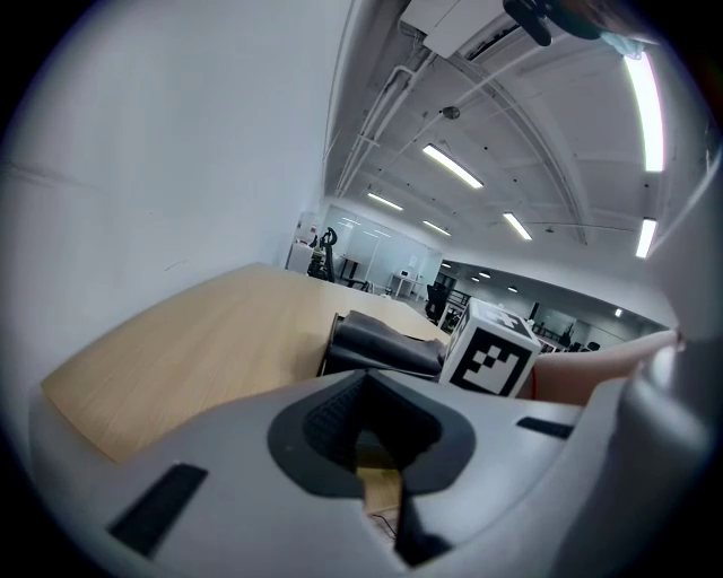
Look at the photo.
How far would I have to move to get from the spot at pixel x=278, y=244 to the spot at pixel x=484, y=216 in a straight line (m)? 5.16 metres
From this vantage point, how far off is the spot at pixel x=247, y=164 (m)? 0.46 metres
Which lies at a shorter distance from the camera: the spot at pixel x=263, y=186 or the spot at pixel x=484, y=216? The spot at pixel x=263, y=186
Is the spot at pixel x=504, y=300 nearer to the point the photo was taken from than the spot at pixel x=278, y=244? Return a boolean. False
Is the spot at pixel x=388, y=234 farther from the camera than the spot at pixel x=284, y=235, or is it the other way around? The spot at pixel x=388, y=234
